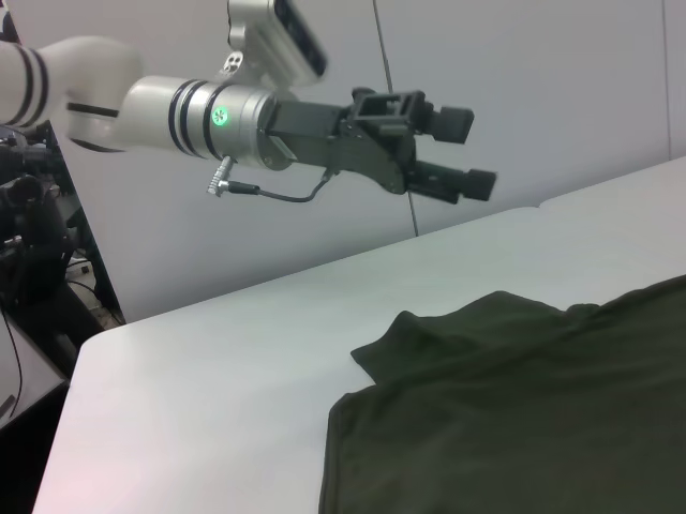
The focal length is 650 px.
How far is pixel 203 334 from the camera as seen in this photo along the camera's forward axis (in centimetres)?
72.6

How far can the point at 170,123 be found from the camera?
1.527 feet

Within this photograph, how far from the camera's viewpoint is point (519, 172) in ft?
2.952

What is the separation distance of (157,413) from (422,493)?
28.0 cm

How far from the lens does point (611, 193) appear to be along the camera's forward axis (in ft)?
2.833

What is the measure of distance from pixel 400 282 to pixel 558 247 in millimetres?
181

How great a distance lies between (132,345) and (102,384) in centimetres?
8.5

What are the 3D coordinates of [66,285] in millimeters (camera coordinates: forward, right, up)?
(1843, -793, -75)

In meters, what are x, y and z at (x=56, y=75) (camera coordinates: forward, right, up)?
(0.457, -0.204, 0.128)

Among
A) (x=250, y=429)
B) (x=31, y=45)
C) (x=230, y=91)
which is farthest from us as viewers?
(x=31, y=45)

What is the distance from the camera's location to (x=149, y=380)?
0.648 m

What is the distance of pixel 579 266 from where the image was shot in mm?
678

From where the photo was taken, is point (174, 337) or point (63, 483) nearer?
point (63, 483)

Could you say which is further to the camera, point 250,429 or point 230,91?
point 250,429

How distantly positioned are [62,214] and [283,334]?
105.1 centimetres

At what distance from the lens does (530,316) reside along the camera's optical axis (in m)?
0.588

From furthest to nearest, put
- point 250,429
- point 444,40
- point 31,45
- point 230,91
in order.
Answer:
1. point 444,40
2. point 31,45
3. point 250,429
4. point 230,91

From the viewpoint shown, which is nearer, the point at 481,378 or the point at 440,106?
the point at 481,378

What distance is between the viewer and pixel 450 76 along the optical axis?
0.827 m

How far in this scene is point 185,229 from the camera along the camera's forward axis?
0.822 m

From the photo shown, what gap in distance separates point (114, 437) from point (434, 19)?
0.589 metres

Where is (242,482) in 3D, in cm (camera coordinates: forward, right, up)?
(46.9, -7.6, -16.1)

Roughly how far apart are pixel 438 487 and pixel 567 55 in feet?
2.129
